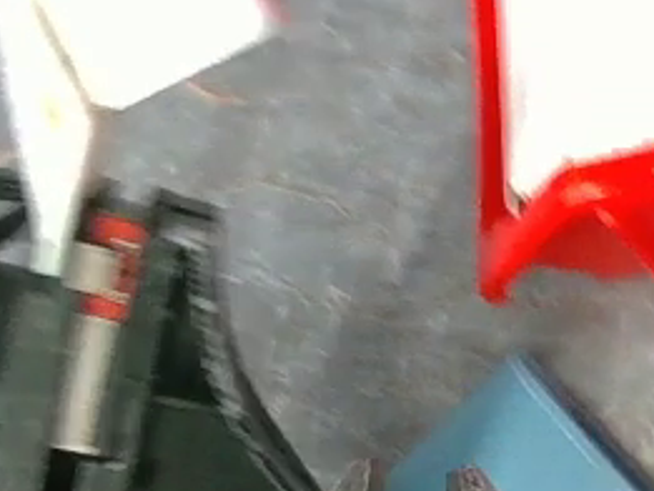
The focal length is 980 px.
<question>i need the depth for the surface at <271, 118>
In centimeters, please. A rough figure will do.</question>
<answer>About 37 cm</answer>
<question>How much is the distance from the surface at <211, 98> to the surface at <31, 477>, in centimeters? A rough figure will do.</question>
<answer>About 22 cm</answer>
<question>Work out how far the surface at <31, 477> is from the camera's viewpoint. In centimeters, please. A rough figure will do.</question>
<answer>About 20 cm</answer>
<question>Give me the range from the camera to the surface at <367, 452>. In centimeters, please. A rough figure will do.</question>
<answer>About 30 cm</answer>
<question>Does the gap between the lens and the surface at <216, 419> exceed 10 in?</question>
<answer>No</answer>
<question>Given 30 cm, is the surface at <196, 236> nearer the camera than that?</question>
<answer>Yes</answer>
